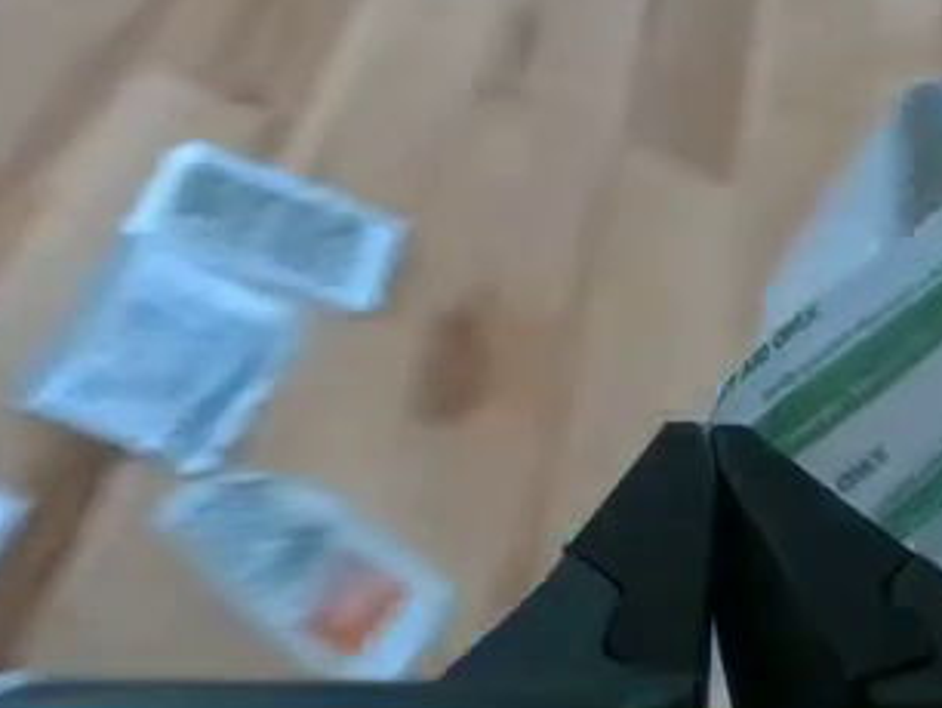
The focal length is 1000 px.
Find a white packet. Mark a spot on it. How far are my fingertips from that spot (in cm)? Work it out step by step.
Where the fingertips would meet: at (718, 481), depth ≈ 11.0 cm
White packet: at (334, 589), depth ≈ 22.4 cm
Forward = object depth - fingertip depth = 22.4 - 11.0 = 11.4 cm
Right of the fingertips ≈ -7.6 cm
Down from the fingertips ≈ 4.4 cm
Total distance = √(forward² + right² + down²) = √(11.4² + (-7.6)² + 4.4²) = 14.4 cm
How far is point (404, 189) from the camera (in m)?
0.29
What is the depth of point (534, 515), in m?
0.25
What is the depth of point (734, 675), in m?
0.09
